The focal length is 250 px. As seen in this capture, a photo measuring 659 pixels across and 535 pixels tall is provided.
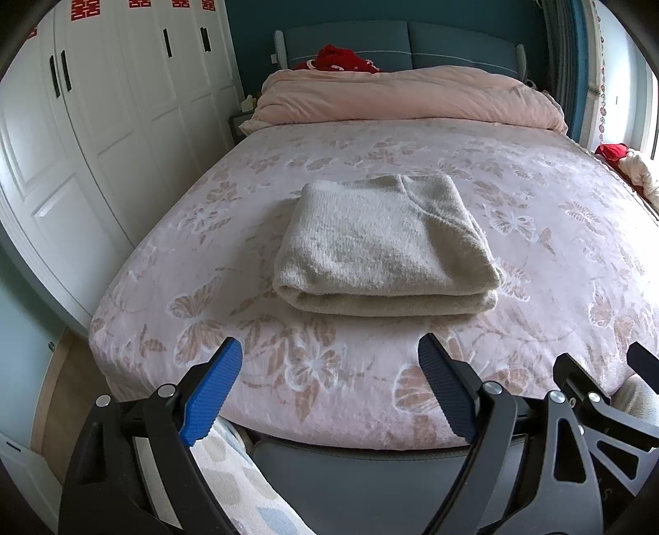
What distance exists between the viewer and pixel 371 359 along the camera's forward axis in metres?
0.24

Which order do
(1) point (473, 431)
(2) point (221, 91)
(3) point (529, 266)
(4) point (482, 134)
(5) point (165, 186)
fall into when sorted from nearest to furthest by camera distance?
1. (1) point (473, 431)
2. (3) point (529, 266)
3. (4) point (482, 134)
4. (5) point (165, 186)
5. (2) point (221, 91)

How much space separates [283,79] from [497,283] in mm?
1446

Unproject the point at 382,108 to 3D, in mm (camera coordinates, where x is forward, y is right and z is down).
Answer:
(874, 220, -661)

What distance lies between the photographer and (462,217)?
0.887ft

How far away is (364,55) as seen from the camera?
1.29 metres

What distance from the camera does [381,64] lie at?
51.83 inches

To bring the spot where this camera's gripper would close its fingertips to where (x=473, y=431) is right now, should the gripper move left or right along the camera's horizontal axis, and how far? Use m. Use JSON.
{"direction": "right", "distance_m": 0.045}

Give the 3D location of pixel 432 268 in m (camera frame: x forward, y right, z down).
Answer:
(0.241, 0.105, 0.000)

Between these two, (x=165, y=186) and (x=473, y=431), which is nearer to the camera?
(x=473, y=431)

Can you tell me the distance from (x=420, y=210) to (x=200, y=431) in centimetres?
31.4

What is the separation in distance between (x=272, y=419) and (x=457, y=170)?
60.7cm

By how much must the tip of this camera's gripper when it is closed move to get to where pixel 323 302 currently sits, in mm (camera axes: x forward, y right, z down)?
(136, -6, 0)

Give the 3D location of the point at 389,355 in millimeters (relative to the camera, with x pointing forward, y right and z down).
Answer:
(240, 62, 87)

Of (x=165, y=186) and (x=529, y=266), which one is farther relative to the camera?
(x=165, y=186)

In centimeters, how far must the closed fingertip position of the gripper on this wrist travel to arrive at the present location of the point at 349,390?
12.5

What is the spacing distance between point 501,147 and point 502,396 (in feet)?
2.96

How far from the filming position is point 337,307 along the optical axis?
0.870ft

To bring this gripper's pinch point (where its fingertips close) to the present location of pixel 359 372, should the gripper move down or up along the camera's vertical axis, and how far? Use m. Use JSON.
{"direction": "down", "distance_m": 0.067}

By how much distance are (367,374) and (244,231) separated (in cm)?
31.3

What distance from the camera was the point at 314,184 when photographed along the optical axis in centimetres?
38.7

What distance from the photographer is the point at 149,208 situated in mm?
1057

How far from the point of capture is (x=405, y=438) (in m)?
0.19

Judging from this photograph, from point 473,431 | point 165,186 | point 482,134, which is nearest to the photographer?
point 473,431

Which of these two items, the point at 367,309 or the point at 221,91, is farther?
the point at 221,91

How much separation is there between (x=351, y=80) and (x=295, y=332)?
1.16m

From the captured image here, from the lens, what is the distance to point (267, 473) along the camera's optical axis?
0.20 m
